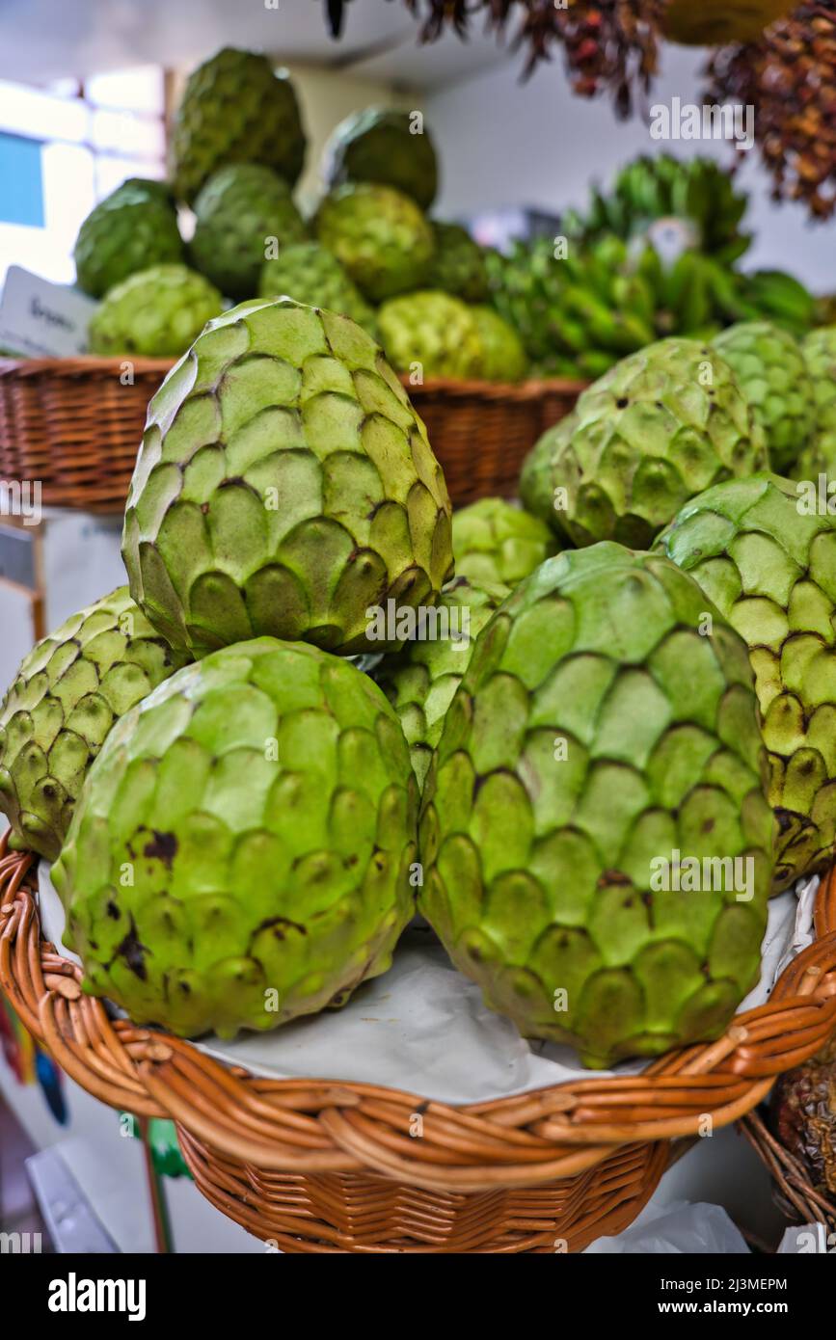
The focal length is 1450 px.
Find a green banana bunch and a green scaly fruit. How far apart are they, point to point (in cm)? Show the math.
Green banana bunch: at (632, 295), depth ≈ 108.8 cm
Green scaly fruit: at (601, 810), depth ≈ 49.3 cm
Offset across the image ≈ 34.4 cm
Depth offset = 108.8 - 49.3 = 59.5 cm
Total distance = √(offset across the image² + depth offset²) = √(34.4² + 59.5²) = 68.7 cm
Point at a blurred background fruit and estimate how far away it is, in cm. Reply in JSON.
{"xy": [234, 122], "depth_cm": 101.8}
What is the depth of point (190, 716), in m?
0.52
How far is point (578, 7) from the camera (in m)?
0.88
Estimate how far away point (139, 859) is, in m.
0.50
